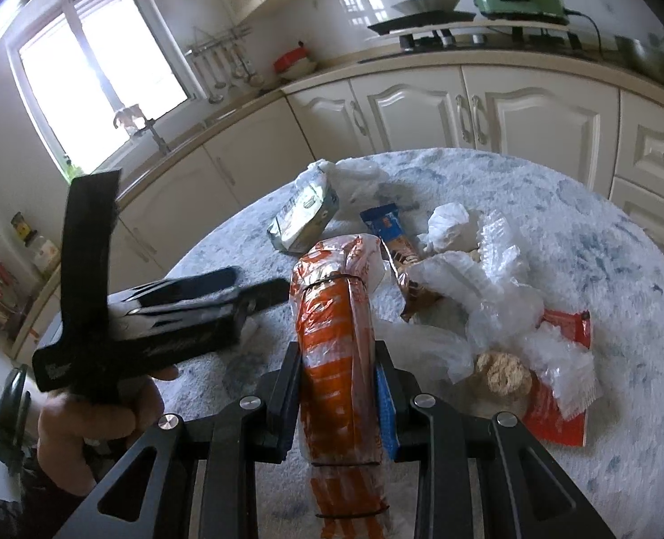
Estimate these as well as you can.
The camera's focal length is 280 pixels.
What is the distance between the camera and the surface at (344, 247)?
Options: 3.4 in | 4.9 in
4.9 in
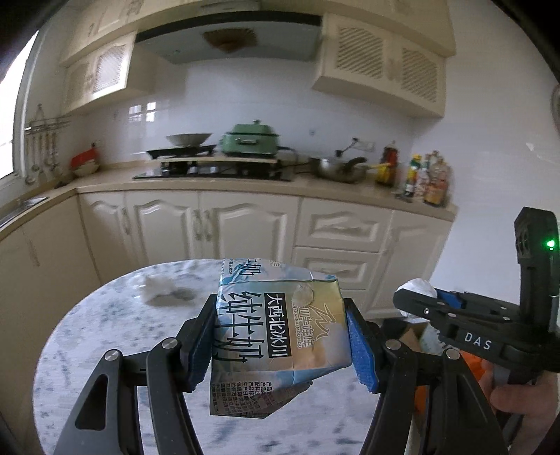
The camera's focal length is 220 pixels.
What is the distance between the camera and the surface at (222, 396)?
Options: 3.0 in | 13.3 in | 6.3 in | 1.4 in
3.0 in
